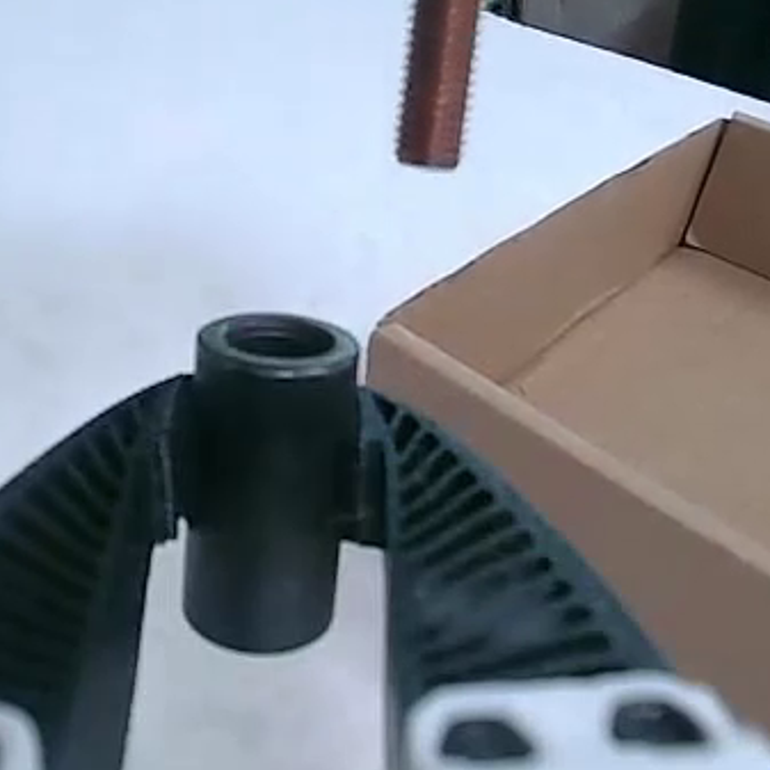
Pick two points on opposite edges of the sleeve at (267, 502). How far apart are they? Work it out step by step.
Real span ≈ 4.0 cm
Edges: (267, 314), (267, 652)
Apparent span = 652 − 314 = 338 px
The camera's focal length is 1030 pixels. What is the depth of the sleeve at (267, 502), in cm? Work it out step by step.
Depth = focal length × real span ÷ apparent span = 1030 × 4.0 ÷ 338 = 12.2 cm
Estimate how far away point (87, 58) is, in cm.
40.7
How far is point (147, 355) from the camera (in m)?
0.248
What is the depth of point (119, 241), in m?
0.292
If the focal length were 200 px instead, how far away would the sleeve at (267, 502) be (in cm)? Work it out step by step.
Depth = focal length × real span ÷ apparent span = 200 × 4.0 ÷ 338 = 2.4 cm
